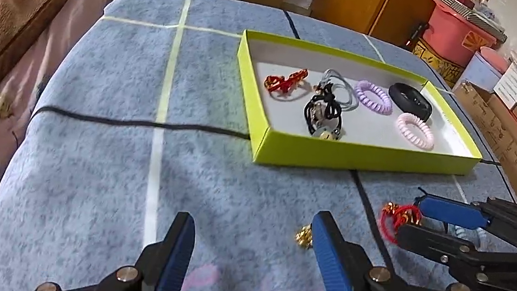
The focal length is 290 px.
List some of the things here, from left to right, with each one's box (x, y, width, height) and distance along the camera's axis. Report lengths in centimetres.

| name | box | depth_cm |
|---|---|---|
| yellow-green box | [238, 30, 244, 145] | 19.2 |
| cardboard box | [238, 30, 244, 145] | 18.5 |
| red hair tie | [264, 69, 44, 26] | 26.4 |
| black hair tie | [304, 83, 38, 57] | 24.6 |
| purple coil hair tie | [354, 80, 38, 35] | 29.6 |
| black hair tie | [389, 82, 43, 40] | 31.3 |
| pink coil hair tie | [396, 113, 38, 37] | 28.4 |

